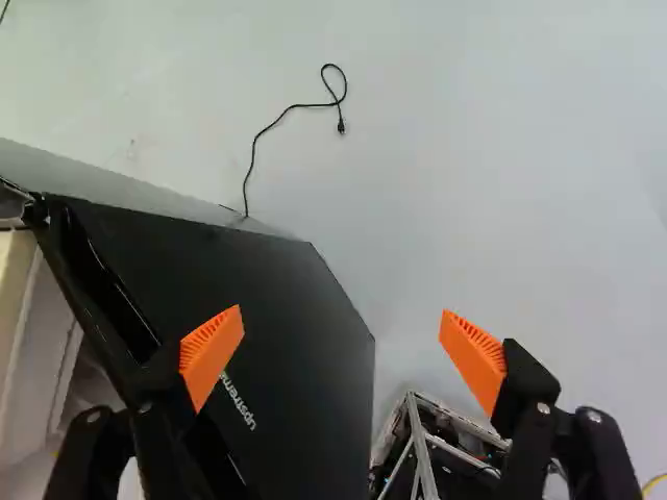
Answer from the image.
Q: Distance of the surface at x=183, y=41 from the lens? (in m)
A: 1.074 meters
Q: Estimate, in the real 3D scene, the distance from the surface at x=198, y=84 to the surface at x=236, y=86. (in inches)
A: 7.1 inches
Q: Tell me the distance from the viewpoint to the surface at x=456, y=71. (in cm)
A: 93.0 centimeters
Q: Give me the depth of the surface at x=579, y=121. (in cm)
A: 88.5 centimeters
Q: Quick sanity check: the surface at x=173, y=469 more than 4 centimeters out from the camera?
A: yes
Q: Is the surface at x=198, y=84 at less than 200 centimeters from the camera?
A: yes
